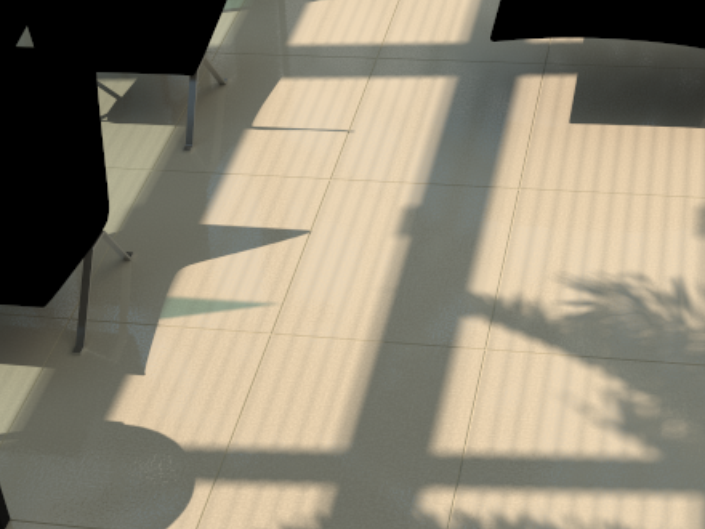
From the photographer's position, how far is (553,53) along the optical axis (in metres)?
7.21

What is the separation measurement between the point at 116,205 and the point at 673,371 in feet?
8.37

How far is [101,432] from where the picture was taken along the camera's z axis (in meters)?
4.99

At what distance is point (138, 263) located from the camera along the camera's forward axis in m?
5.88

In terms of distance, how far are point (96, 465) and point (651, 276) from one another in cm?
229

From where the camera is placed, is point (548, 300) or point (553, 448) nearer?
point (553, 448)

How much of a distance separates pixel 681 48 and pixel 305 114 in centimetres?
186

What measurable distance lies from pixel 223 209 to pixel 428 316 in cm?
119

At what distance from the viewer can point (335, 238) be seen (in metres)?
5.96

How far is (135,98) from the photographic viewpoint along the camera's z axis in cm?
708

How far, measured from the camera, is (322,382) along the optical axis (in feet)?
16.9

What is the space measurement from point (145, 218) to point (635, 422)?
7.81 feet

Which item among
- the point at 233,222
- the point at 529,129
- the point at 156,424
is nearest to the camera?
the point at 156,424

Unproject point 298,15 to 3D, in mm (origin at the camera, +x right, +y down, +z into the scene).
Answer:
(-284, -1251, 7734)

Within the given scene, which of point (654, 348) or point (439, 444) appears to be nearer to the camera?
point (439, 444)

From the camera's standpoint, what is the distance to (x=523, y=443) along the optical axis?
4.83 m

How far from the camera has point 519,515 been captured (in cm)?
453

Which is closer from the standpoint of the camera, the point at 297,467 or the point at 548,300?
the point at 297,467

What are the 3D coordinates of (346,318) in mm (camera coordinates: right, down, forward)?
(-21, 208, 5492)

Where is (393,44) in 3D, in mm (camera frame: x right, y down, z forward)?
(198, -1058, 7399)

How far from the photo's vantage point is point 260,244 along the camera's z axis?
596 cm

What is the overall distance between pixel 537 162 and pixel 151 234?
1709mm

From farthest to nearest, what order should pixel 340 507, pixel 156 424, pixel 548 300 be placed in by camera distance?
pixel 548 300 → pixel 156 424 → pixel 340 507
